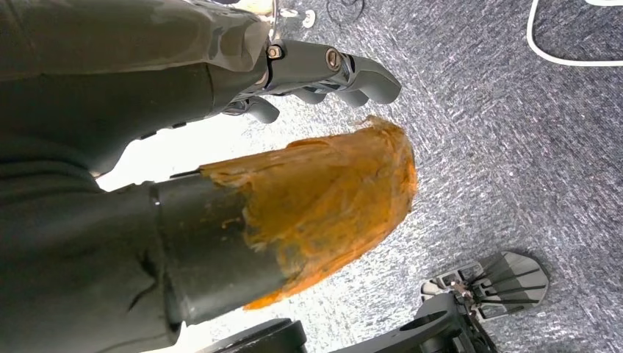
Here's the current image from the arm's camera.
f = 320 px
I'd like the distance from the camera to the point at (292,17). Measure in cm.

Approx. 97.4 centimeters.

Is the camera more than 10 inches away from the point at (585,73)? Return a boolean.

True

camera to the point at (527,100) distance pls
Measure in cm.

Approx. 56.3 centimeters.

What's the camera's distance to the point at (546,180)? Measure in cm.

Approx. 54.4 centimeters.

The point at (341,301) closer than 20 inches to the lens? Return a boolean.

False

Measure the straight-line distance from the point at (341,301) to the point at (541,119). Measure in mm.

Approx. 620 millimeters.

